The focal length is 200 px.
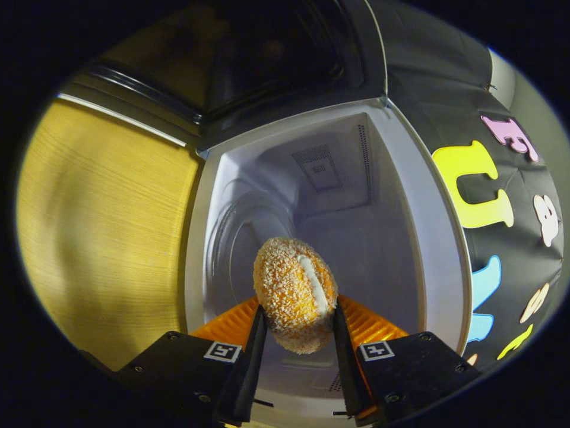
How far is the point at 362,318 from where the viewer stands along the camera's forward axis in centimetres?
9.0

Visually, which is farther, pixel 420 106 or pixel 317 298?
pixel 420 106

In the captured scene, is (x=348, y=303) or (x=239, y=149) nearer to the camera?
(x=348, y=303)

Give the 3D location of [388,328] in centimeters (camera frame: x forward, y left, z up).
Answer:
(7.4, -5.6, -7.2)

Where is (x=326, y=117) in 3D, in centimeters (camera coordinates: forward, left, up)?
(14.6, -3.5, 9.9)

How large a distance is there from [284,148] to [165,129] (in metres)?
0.127

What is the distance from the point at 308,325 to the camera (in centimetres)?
9.6

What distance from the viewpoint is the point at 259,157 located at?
197 mm

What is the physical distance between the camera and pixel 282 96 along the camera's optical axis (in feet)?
0.439

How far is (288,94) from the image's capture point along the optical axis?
13.1 cm

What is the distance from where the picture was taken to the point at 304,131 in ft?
0.535

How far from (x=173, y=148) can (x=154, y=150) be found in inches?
1.07

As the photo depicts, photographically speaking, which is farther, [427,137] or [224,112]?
[427,137]

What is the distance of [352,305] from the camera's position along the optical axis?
11.0 cm

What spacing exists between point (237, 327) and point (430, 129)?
851mm

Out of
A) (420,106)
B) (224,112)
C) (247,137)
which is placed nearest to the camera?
(224,112)

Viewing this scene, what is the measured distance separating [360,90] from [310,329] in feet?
0.696

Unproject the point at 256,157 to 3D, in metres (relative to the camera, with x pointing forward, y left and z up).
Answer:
(0.195, 0.032, 0.070)

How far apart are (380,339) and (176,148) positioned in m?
0.257

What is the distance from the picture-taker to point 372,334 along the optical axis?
72mm

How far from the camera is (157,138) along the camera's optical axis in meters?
0.150

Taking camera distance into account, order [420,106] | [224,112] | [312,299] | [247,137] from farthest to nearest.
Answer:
[420,106], [247,137], [224,112], [312,299]

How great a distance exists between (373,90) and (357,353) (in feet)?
0.686
